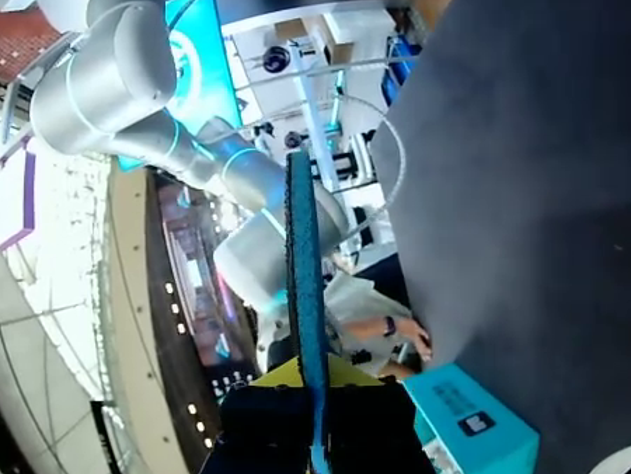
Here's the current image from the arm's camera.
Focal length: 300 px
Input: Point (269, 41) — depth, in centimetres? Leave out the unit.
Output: 279.4
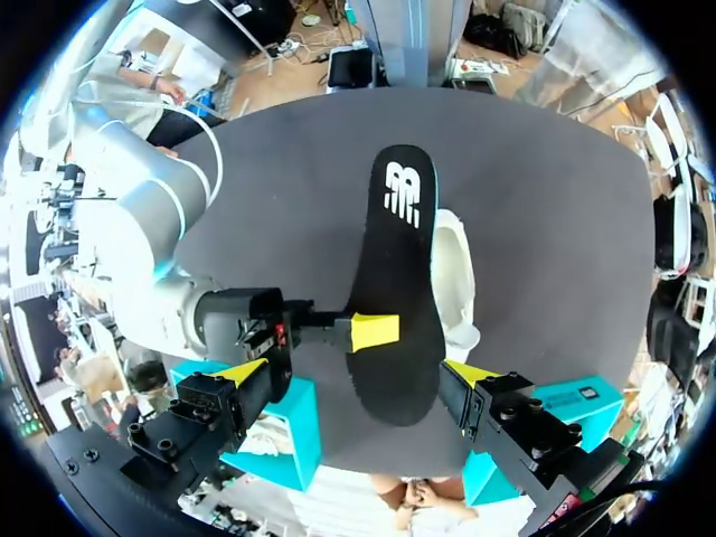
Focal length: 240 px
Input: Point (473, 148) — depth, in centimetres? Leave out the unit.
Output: 36.7
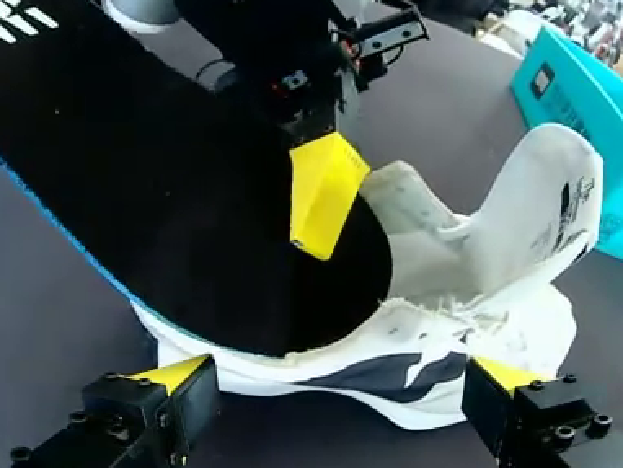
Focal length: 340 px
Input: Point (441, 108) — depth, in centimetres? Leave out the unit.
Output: 40.6
